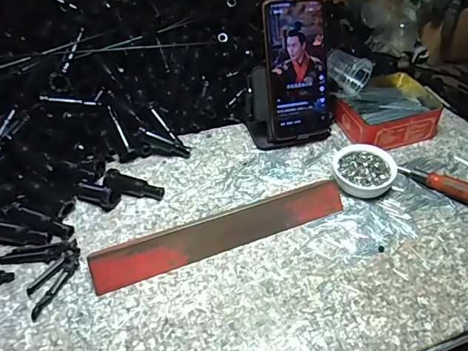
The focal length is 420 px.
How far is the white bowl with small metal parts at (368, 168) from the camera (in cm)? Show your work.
Edges: (332, 169), (398, 169)
Real size ≈ 7.8 cm
Size in the image = 398 - 332 = 66 px
Depth = focal length · real size / size in the image = 420 · 7.8 / 66 = 49.6 cm
